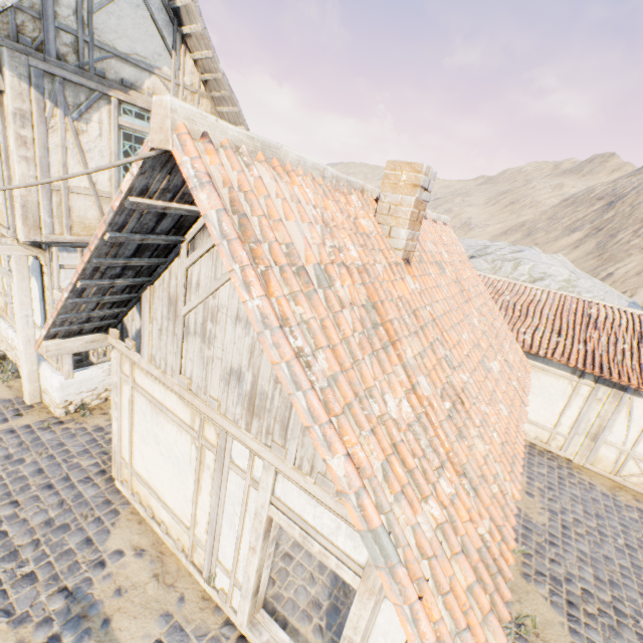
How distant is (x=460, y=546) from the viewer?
7.76 ft

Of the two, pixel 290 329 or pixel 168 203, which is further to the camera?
pixel 168 203

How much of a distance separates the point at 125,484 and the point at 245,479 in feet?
11.6

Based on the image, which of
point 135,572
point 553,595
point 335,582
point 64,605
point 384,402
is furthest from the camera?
point 553,595

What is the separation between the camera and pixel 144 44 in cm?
655

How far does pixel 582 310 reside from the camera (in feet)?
35.3

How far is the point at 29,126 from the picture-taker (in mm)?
5531

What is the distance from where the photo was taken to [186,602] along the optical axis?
4.61 metres

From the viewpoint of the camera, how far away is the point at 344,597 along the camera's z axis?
506cm

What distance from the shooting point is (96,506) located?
5645 mm

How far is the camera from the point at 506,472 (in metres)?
3.67

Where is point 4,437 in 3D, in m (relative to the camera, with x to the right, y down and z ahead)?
(-6.52, 2.39, 6.62)

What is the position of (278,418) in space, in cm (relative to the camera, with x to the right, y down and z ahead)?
(-43, 97, 323)

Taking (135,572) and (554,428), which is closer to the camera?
(135,572)

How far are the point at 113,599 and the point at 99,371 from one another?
4989 millimetres

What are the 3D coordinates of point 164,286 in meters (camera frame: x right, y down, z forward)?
(-1.98, -0.44, 4.05)

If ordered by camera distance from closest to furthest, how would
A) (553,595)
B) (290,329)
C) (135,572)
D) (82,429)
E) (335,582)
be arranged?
1. (290,329)
2. (135,572)
3. (335,582)
4. (553,595)
5. (82,429)

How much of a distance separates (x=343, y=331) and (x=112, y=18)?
25.8 feet

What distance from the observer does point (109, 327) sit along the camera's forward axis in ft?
16.3

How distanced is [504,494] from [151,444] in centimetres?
501

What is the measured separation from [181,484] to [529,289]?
41.9 feet

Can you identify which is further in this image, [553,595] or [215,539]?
[553,595]

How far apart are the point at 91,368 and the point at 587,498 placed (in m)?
12.9
